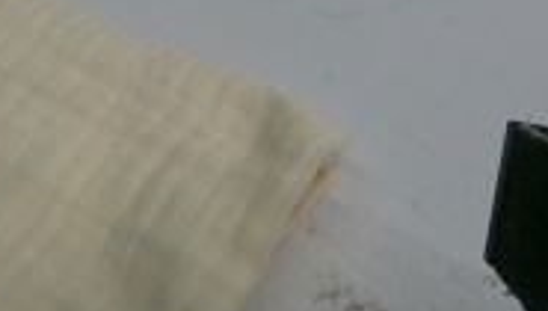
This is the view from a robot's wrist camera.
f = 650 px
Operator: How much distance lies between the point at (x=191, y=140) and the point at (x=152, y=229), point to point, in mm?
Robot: approx. 30 millimetres
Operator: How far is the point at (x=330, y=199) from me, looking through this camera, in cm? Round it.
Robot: approx. 17 centimetres
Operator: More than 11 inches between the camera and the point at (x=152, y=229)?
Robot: no
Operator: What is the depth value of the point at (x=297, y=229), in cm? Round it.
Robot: approx. 17 centimetres
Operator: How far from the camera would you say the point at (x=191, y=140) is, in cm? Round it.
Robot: approx. 18 centimetres
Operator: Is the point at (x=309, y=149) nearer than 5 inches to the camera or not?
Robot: no
